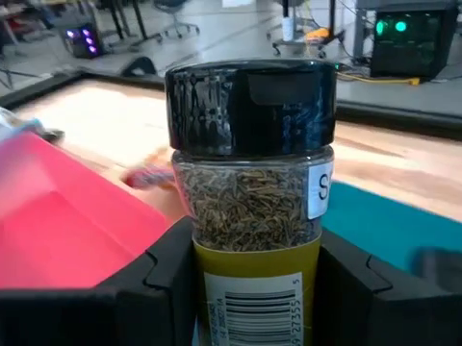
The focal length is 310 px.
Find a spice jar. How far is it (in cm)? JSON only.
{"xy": [250, 192], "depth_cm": 6.8}
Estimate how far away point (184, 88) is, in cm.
6.8
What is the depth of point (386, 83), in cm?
252.5
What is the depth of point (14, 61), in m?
4.463
